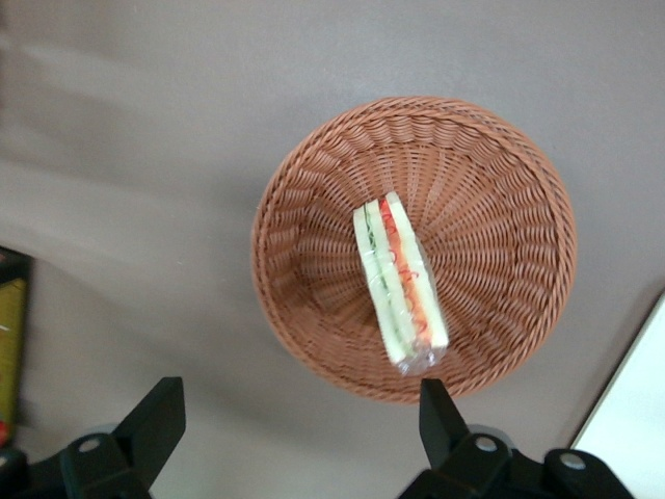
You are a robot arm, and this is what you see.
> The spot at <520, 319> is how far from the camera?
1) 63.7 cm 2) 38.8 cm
2) 38.8 cm
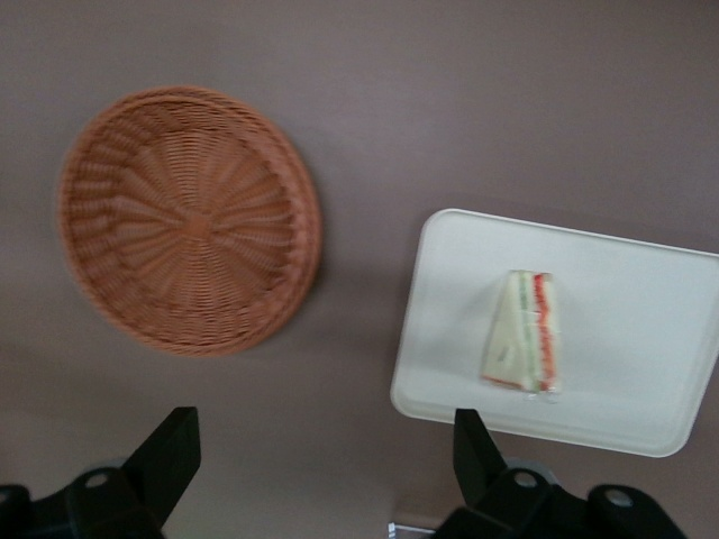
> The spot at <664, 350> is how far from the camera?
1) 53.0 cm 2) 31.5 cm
1) 53.0 cm
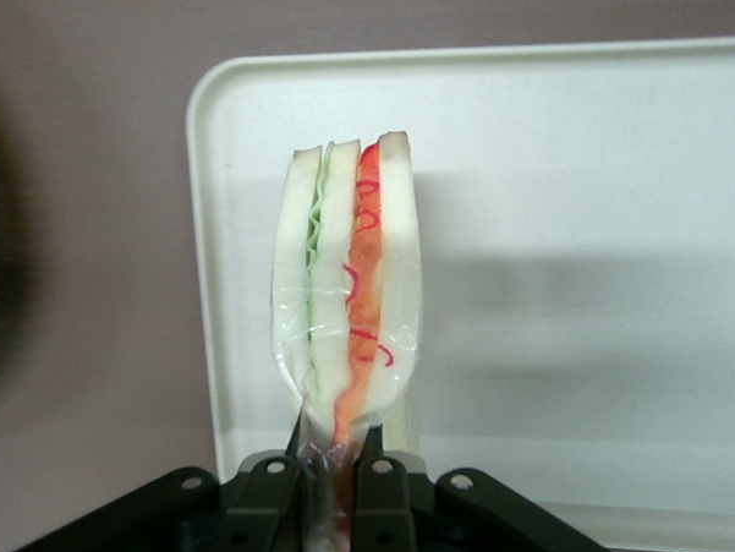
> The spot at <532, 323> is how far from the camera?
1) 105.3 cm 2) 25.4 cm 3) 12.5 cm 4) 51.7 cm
2) 25.4 cm
